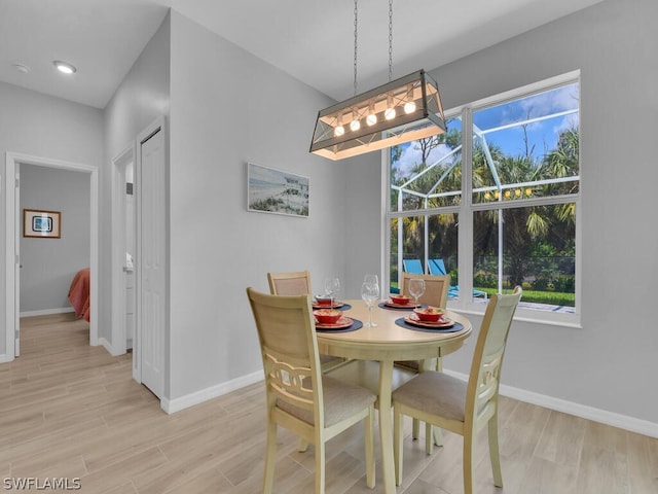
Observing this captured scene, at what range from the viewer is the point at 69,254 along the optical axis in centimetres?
577

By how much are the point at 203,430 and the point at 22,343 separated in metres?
3.40

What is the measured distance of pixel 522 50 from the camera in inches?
102

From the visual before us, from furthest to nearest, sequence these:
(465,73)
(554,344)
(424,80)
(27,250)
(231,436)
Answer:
(27,250) → (465,73) → (554,344) → (231,436) → (424,80)

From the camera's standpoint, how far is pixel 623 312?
213cm

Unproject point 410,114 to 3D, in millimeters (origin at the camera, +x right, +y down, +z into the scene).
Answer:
(447, -723, 1712)

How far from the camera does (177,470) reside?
1.69m

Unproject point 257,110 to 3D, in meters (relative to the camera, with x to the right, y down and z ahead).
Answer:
(-0.67, -1.27, 2.93)

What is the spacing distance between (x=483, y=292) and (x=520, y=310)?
0.33 m

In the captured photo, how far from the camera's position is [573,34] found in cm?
235

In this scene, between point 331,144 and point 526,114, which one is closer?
point 331,144

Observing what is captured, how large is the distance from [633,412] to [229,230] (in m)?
3.20

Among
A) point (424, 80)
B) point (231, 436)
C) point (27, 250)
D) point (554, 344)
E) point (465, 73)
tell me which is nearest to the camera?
point (424, 80)

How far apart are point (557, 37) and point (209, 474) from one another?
149 inches

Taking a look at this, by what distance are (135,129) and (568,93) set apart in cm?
375

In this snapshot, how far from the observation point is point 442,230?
314 cm

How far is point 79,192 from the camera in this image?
581 cm

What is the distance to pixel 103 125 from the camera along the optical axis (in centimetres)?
384

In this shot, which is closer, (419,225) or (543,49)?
(543,49)

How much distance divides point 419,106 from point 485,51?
171 cm

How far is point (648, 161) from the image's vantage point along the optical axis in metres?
2.07

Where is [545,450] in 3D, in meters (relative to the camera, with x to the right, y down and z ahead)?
(1.30, 1.22, 1.88)

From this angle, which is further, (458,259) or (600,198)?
(458,259)
